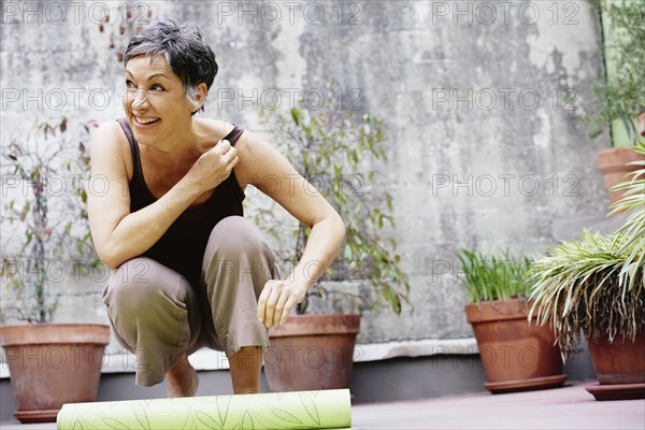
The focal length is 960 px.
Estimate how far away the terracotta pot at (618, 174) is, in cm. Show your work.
Edges: (611, 147), (611, 203)
Actual span ~ 27.2 cm
Span in pixels = 203 - 147 = 56 px
Distance from the camera = focal length * actual span / span in pixels = 960 * 27.2 / 56 = 466.3 cm
